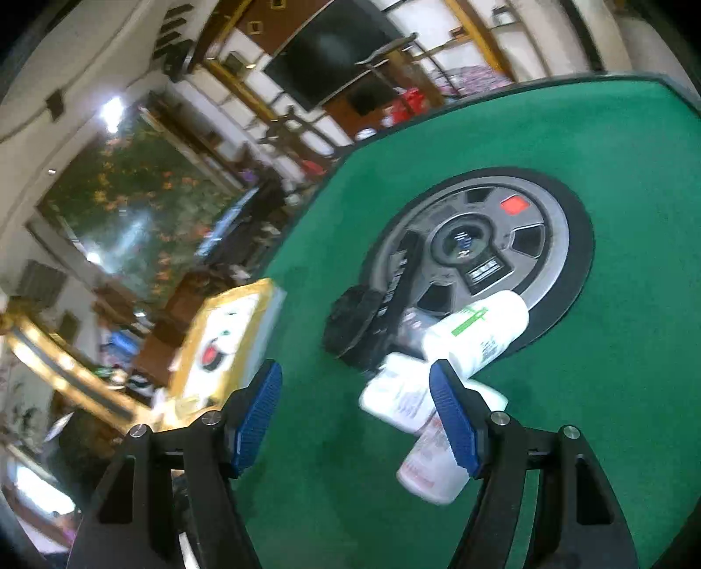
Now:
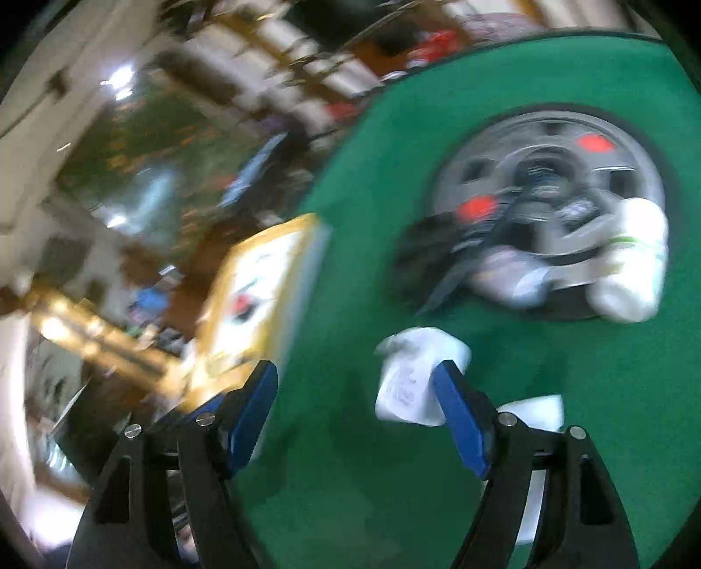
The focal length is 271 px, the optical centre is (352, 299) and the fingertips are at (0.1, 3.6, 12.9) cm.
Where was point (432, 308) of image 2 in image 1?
[364, 360]
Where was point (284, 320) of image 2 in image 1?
[245, 371]
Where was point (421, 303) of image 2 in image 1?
[355, 357]
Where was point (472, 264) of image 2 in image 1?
[390, 324]
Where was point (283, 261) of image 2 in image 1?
[246, 319]
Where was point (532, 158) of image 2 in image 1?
[458, 226]
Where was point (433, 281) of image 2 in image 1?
[363, 339]
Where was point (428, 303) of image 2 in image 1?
[361, 357]
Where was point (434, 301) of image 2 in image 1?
[365, 355]
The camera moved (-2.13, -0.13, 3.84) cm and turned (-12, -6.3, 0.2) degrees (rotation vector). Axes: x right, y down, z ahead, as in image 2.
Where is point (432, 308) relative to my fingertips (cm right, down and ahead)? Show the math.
In image 1: (364, 360)
Lens distortion: too large to triangulate
Depth by eye ≈ 16.7 cm
Right of the camera ≈ 5.1 cm
Down from the camera ≈ 0.6 cm
From the fingertips = (right, down, depth) - fingertips = (5.1, 0.6, 16.7) - (0.1, 3.6, 12.9) = (5.0, -3.0, 3.8) cm
Between the fingers? no
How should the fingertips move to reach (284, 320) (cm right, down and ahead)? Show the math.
In image 1: (245, 371)
Lens distortion: small
With the camera's turn undone = (245, 371) rotated by (12, 6.3, -0.2) degrees = (281, 311)
Parallax in y = 311 - 320 = -9 px, too small to triangulate
Depth by eye ≈ 28.8 cm
Right of the camera ≈ -7.4 cm
Down from the camera ≈ 2.3 cm
From the fingertips = (right, down, depth) - fingertips = (-7.4, 2.3, 28.8) - (0.1, 3.6, 12.9) = (-7.5, -1.3, 15.9) cm
Between the fingers? no
